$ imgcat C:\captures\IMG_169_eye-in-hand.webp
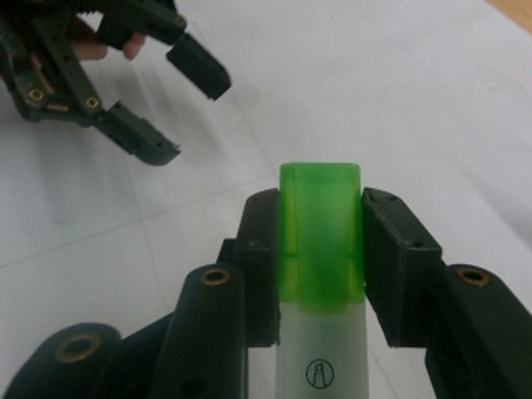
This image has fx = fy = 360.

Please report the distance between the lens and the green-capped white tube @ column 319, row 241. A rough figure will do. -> I'd say 0.08 meters.
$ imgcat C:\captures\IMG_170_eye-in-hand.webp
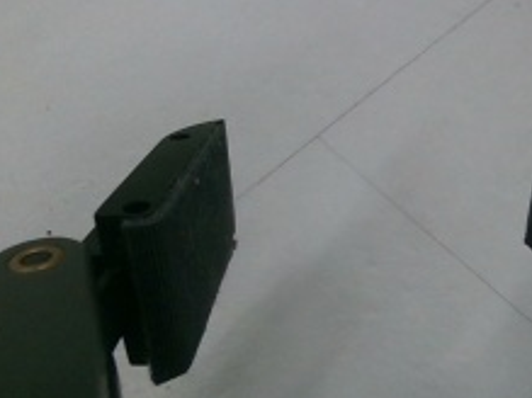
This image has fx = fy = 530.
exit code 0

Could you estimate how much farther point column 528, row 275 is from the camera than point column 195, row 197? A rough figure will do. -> 0.04 meters behind.
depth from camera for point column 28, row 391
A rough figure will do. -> It's about 0.06 meters away.
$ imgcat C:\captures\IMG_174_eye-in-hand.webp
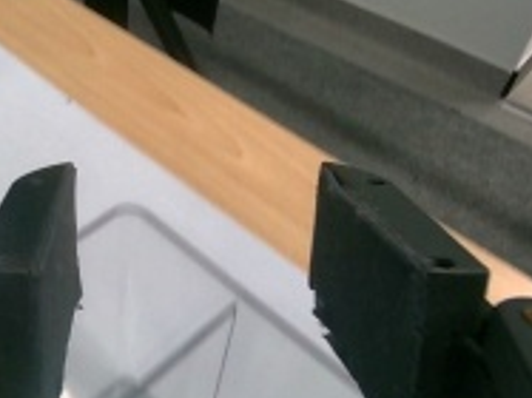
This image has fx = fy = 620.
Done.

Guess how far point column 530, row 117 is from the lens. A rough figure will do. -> Roughly 1.56 meters.
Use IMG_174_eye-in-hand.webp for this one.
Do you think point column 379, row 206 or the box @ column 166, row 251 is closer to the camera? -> That's point column 379, row 206.
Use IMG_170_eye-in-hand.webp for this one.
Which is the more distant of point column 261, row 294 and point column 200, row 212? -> Point column 261, row 294 is more distant.
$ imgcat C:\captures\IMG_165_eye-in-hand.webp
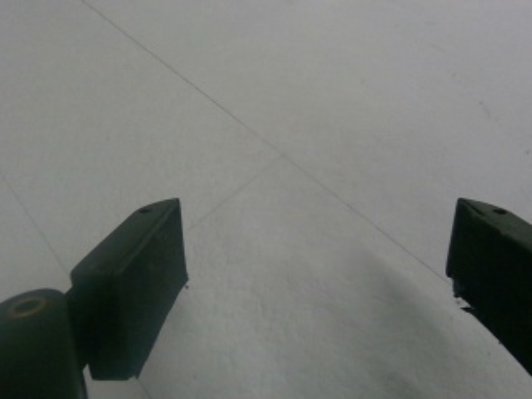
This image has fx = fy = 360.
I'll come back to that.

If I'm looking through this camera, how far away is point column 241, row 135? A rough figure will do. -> The depth is 0.16 meters.
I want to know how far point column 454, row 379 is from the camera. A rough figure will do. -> The camera is 0.11 meters from point column 454, row 379.
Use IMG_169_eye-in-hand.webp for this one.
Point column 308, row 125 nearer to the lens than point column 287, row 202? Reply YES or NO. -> NO.
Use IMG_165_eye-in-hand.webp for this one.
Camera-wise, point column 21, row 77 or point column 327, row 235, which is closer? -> That would be point column 327, row 235.
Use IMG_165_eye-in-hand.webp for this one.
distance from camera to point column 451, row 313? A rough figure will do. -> 0.12 meters.
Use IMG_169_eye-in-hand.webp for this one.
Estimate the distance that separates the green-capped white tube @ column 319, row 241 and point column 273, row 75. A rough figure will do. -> Best guess: 0.25 meters.
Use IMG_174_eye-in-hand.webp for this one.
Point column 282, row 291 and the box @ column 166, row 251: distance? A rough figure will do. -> Around 0.06 meters, point to point.
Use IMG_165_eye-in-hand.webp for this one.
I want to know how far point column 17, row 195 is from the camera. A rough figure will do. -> It's roughly 0.15 meters from the lens.
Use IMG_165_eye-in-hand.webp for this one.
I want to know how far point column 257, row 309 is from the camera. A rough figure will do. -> Depth: 0.12 meters.
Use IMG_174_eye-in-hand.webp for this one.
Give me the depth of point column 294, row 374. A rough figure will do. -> Point column 294, row 374 sits about 0.26 meters away.
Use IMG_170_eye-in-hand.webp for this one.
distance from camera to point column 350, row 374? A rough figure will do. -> The depth is 0.13 meters.
